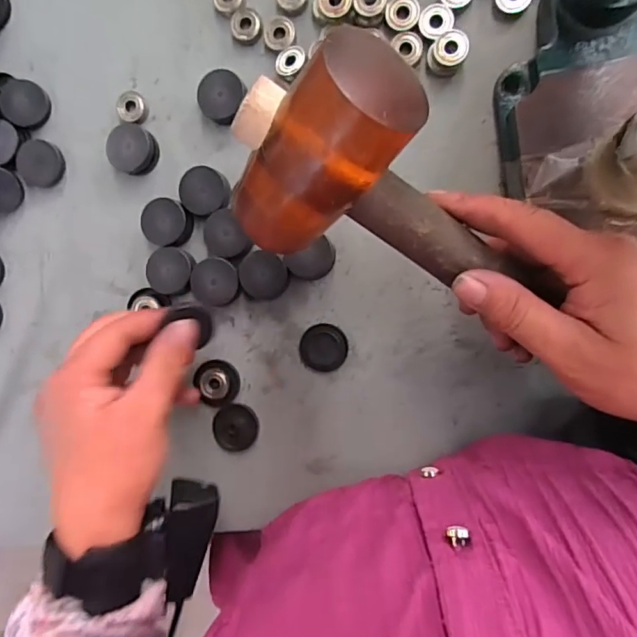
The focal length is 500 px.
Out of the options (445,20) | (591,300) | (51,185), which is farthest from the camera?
(51,185)

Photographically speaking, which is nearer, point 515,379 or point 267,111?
point 267,111

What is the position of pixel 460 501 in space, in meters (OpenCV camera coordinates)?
(0.071, 0.092, 0.250)

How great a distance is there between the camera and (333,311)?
1.128 feet

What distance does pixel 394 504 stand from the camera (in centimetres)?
27.0

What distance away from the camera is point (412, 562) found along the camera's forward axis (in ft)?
0.708

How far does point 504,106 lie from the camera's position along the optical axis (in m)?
0.306

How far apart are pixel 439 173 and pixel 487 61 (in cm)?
7.4

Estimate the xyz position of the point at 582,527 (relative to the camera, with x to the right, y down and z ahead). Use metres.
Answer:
(0.111, 0.088, 0.210)

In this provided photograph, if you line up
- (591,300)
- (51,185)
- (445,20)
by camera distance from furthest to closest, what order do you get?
(51,185) → (445,20) → (591,300)

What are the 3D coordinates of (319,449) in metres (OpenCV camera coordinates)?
(0.001, 0.092, 0.349)

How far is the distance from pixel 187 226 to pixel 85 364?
121 millimetres

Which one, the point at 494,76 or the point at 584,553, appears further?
the point at 494,76

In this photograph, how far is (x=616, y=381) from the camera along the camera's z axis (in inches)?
8.61

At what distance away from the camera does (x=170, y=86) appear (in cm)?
35.2

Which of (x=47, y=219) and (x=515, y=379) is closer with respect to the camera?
(x=515, y=379)

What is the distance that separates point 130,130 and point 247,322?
0.156m

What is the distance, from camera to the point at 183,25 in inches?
13.66

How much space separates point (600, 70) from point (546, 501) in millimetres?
236

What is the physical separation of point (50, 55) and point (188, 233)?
17.1 centimetres

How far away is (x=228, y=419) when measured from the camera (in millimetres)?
355

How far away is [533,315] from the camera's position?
0.753ft

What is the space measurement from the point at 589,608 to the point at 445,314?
0.620 ft
